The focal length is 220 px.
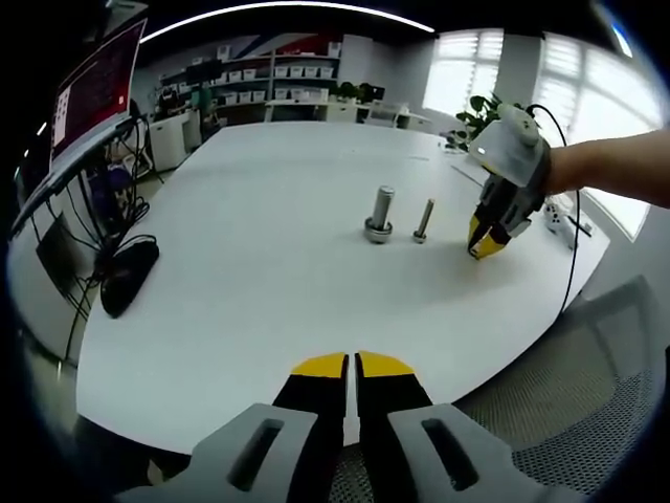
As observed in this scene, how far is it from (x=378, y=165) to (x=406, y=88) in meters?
5.433

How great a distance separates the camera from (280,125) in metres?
0.838

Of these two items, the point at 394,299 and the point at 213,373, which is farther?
the point at 394,299

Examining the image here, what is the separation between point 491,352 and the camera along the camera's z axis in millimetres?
172

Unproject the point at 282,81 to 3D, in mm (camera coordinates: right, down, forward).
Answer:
(-1605, -4280, 4049)

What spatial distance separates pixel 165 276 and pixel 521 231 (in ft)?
1.394

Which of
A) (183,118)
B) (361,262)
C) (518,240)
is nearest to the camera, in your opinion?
(361,262)

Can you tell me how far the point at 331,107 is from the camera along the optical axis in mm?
2589

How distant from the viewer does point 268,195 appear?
340mm

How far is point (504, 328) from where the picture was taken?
0.194 metres

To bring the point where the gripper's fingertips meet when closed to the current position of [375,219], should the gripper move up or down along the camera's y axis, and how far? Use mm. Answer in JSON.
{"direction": "up", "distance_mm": 94}

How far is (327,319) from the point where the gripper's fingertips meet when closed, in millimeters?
68

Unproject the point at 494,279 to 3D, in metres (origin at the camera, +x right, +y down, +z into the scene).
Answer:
(0.199, 0.032, 0.252)

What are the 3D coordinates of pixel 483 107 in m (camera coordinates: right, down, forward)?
(0.620, -0.674, 0.702)

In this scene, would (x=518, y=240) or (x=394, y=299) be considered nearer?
(x=394, y=299)

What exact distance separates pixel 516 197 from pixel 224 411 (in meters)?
0.350

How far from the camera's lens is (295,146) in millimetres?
572

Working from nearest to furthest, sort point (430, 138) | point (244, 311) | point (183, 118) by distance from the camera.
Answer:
point (244, 311), point (430, 138), point (183, 118)

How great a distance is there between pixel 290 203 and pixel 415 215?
19.8 cm

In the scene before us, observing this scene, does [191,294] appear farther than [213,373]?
Yes

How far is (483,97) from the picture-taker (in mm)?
680

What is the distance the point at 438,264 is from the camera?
0.855 feet

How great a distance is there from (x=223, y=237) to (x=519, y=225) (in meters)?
0.364

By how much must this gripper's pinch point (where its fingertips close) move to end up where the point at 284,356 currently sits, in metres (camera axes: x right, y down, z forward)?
(-0.048, 0.030, 0.034)

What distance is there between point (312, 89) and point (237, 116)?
2009 mm

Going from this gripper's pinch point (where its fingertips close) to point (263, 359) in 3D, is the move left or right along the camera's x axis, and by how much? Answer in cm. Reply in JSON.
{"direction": "left", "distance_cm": 6.4}

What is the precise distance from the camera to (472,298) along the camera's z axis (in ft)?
0.738
